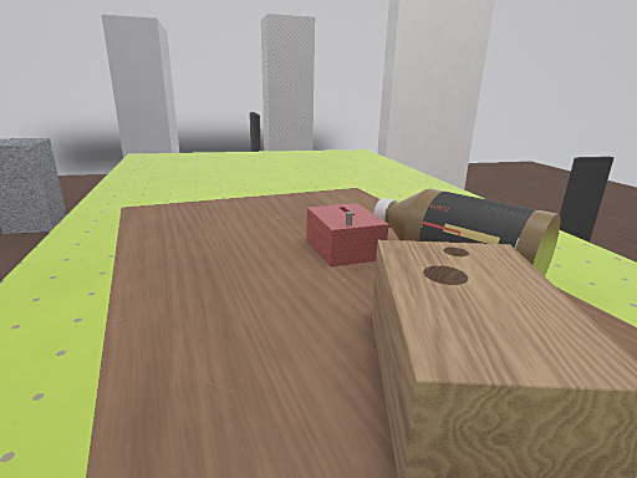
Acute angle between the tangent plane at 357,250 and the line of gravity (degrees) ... 0°
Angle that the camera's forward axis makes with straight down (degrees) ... 69°
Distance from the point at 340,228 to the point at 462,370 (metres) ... 0.224 meters
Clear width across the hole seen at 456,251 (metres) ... 0.016 meters
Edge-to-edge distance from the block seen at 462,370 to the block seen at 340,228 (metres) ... 0.085 meters
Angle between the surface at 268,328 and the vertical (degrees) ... 90°
